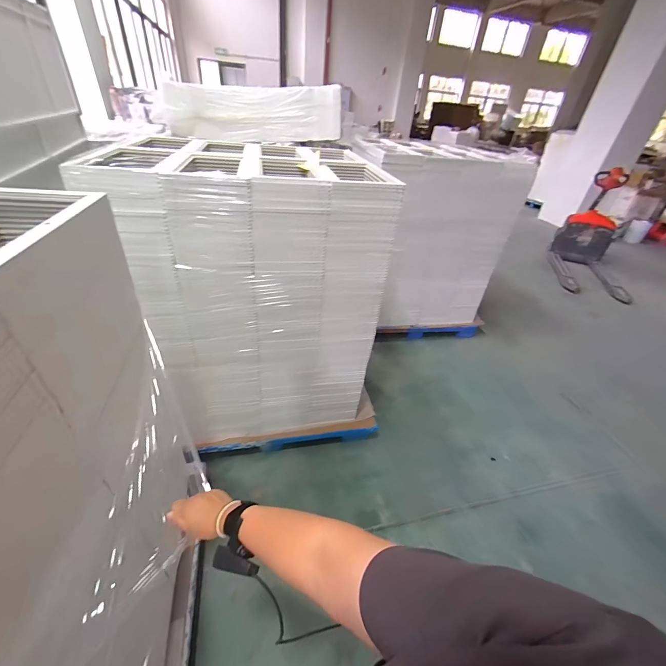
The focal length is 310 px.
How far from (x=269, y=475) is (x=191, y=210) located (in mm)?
1393

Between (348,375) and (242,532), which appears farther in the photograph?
(348,375)

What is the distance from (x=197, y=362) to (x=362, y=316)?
790 mm

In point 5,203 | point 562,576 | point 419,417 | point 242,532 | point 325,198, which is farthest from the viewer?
point 419,417

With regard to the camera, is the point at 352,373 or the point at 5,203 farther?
the point at 352,373

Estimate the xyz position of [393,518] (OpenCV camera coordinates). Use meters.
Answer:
(0.320, 0.979, 1.631)

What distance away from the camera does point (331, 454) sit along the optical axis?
1.755 m

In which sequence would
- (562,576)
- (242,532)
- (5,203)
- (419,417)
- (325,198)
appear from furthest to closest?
(419,417) → (562,576) → (325,198) → (5,203) → (242,532)

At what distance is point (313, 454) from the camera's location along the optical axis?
5.746 ft

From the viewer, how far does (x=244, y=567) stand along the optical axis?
1.563 feet

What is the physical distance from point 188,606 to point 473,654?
1375 millimetres

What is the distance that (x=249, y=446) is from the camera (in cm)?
171.1

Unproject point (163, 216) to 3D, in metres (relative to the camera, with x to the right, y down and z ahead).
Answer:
(-0.546, -0.374, 1.006)

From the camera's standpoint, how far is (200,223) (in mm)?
1050

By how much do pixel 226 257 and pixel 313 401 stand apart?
3.037 ft

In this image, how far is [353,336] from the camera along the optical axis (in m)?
1.538

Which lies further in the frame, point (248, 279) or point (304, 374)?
point (304, 374)

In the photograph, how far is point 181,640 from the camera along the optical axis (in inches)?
40.79

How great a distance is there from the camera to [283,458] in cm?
174.4

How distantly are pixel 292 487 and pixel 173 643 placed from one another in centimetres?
79.0

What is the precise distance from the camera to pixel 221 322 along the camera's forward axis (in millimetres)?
1306

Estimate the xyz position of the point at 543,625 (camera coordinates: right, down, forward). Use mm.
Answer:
(116, 161, 170)

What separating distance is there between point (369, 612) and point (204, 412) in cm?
146.6
